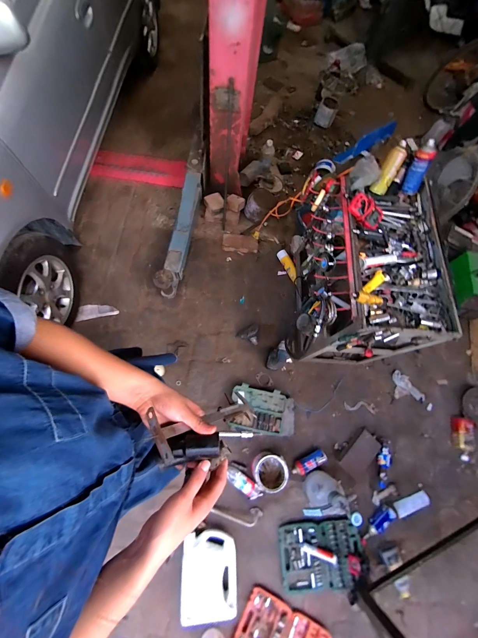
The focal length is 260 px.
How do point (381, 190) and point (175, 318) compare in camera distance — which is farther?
point (175, 318)

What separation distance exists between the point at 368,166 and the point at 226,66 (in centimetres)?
79.8

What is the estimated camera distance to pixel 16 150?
98.9 cm

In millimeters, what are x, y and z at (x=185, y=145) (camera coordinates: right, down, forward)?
(-393, -1284, 1916)

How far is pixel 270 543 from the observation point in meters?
1.206

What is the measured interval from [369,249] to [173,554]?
149.8cm

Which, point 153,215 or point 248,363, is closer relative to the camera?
point 248,363

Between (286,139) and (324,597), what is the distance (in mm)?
2871

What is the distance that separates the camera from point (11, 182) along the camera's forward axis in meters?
0.945

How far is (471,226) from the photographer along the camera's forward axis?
1.800 m

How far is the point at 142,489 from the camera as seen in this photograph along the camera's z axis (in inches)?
22.14

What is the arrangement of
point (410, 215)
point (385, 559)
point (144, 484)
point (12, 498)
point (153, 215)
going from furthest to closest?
point (153, 215) → point (385, 559) → point (410, 215) → point (144, 484) → point (12, 498)

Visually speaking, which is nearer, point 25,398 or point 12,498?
point 12,498

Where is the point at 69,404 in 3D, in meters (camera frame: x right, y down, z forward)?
(-0.177, 0.089, 0.270)

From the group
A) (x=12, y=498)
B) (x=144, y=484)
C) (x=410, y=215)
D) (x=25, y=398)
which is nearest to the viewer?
(x=12, y=498)

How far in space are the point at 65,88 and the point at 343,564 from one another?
255.9 cm

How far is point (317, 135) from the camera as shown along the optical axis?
2.150 m

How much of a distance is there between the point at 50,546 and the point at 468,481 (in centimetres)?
191.6

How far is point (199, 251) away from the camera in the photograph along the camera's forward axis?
1.752 m

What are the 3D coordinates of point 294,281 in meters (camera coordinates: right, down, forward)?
(0.334, -0.226, 1.561)

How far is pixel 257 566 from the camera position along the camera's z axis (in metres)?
1.183

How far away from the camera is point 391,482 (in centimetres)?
131.3

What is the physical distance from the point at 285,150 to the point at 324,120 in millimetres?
417
